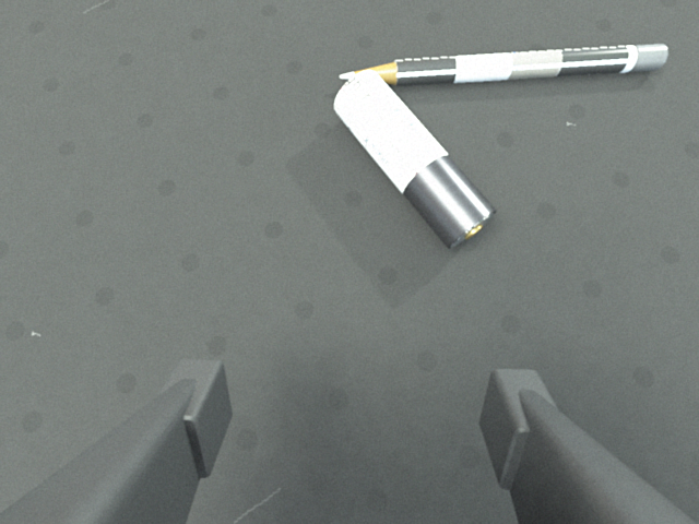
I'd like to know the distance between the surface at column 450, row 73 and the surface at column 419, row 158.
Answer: Roughly 0.050 meters
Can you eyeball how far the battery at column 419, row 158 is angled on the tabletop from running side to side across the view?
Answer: Roughly 54 degrees
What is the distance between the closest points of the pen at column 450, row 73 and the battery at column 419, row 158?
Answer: Roughly 0.005 meters
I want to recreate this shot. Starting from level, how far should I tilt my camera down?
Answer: Roughly 75 degrees
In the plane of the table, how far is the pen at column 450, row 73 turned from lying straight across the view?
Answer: Roughly 3 degrees
